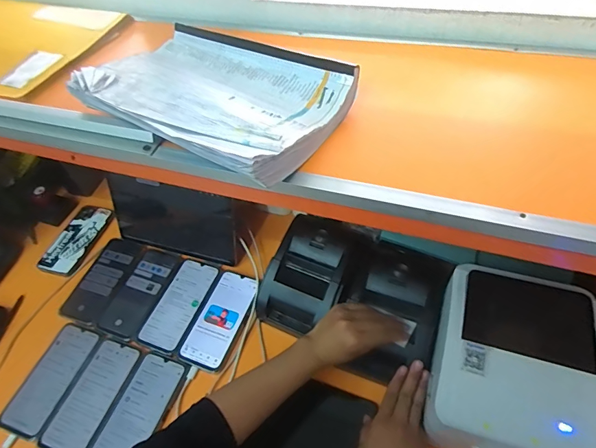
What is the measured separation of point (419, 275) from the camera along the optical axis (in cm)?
57.7

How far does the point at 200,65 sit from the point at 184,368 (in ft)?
1.47

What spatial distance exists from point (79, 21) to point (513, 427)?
911 mm

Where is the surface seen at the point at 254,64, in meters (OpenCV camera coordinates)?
(-0.056, -0.205, 0.515)

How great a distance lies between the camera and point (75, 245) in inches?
31.47

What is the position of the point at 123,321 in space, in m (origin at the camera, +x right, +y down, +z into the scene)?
(-0.300, 0.167, 0.686)

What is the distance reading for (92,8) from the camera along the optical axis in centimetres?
72.8

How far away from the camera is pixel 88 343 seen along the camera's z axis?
26.20 inches

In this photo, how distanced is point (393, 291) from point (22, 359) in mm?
627

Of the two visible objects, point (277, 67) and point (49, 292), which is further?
point (49, 292)

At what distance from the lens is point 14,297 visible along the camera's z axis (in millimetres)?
754

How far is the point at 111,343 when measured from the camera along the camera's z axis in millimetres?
662

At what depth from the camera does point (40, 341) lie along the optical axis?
2.281ft

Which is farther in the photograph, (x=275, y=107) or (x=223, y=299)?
(x=223, y=299)

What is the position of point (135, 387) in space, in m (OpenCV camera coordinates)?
(-0.249, 0.251, 0.613)

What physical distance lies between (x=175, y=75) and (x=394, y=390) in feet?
1.62

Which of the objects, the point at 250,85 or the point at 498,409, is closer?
the point at 498,409

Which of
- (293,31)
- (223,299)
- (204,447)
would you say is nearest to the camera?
(204,447)

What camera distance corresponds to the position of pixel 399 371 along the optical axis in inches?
20.89

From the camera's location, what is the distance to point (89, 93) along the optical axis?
454mm

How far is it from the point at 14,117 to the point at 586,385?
29.73 inches

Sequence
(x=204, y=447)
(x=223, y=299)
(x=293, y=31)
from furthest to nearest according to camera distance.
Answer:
(x=223, y=299), (x=293, y=31), (x=204, y=447)

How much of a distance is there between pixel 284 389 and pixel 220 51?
0.45m
